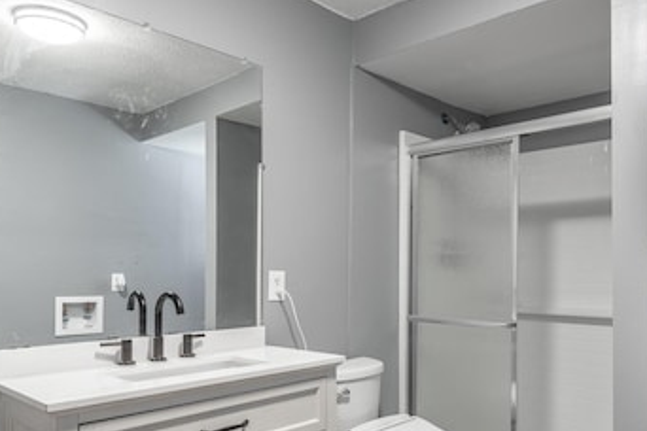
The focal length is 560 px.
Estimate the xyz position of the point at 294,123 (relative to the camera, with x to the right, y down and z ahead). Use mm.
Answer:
(-109, -378, 2469)

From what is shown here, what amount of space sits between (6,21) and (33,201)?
1.66ft

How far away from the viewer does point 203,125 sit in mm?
2195

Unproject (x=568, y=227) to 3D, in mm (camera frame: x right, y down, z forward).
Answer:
(1399, 71, 3041)

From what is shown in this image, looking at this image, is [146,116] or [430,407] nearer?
[146,116]

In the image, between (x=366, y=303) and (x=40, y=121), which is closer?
(x=40, y=121)

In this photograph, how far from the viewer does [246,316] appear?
222 centimetres

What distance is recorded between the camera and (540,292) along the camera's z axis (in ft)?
10.2

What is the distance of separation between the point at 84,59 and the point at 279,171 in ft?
2.56

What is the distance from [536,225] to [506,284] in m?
0.88

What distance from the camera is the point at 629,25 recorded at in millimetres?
1783

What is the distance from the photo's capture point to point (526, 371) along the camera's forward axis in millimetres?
3099

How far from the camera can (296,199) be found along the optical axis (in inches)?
96.0

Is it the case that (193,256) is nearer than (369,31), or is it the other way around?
(193,256)

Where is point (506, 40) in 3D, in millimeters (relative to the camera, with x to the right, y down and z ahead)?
(779, -730, 2370)

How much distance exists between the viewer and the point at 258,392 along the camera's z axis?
167 cm

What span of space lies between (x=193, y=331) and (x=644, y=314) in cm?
154

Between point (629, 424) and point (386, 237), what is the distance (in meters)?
1.43

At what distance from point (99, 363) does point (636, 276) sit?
5.70 ft

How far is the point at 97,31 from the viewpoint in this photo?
1.97 meters

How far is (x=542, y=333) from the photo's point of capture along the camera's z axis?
3.07m
